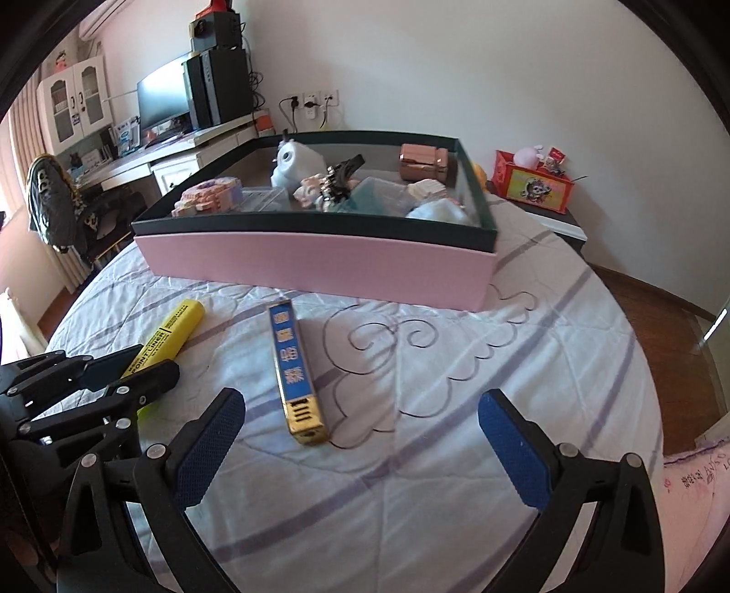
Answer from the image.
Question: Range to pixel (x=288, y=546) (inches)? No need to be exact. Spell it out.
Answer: Three inches.

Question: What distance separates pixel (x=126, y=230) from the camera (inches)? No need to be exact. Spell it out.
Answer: Forty-six inches.

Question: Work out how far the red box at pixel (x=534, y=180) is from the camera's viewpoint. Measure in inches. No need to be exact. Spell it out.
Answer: Thirty-four inches.

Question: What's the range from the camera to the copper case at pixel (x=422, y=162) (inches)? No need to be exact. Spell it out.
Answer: Eleven inches.

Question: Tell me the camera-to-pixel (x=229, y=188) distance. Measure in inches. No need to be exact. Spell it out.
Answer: Seven inches.

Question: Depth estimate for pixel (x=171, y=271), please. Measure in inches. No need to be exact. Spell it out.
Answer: Eight inches.

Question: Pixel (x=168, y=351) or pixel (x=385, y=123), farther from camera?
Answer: Pixel (x=385, y=123).

